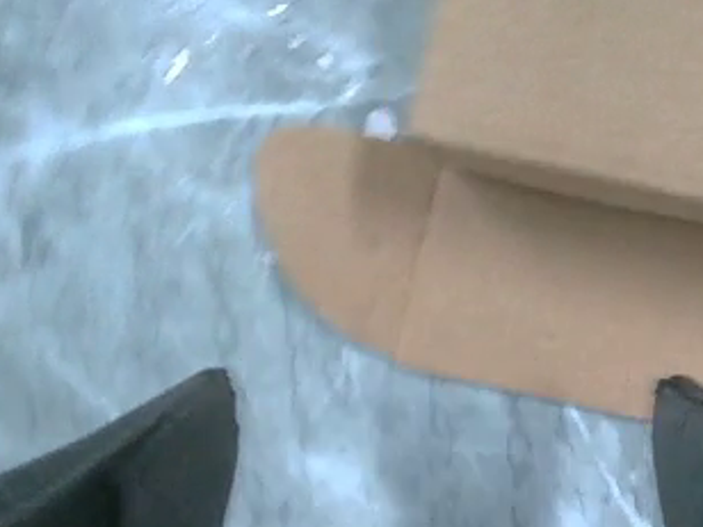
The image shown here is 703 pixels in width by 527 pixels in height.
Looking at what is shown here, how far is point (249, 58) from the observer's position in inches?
7.88

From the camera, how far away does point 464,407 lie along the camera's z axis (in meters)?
0.199

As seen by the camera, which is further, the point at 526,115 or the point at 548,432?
the point at 548,432

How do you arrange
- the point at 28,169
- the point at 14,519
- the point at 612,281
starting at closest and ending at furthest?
the point at 14,519 → the point at 612,281 → the point at 28,169

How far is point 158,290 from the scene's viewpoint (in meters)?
0.209

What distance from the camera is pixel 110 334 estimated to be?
8.36 inches

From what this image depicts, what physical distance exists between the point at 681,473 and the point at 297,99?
0.383 feet

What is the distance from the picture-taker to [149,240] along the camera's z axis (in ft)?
0.684

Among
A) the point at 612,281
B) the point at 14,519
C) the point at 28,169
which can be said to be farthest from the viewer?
the point at 28,169

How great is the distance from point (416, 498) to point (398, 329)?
39 millimetres

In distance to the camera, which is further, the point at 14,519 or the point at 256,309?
the point at 256,309

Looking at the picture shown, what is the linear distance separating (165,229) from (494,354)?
3.08 inches

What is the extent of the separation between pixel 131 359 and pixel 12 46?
0.242 ft

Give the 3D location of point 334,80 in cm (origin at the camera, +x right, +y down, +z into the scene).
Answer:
(-0.3, -3.9, 19.7)

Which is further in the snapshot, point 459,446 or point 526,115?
point 459,446

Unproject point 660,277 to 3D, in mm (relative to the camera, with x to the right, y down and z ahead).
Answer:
(67, 3, 188)

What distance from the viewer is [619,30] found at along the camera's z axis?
0.134 meters

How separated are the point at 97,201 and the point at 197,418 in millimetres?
98

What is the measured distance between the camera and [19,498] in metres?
0.094

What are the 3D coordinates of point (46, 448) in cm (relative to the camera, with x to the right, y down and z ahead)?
(-7.0, 4.3, 21.8)

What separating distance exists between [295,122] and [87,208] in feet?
0.168

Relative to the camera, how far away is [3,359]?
0.714 feet

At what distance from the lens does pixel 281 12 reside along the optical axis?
0.650 feet
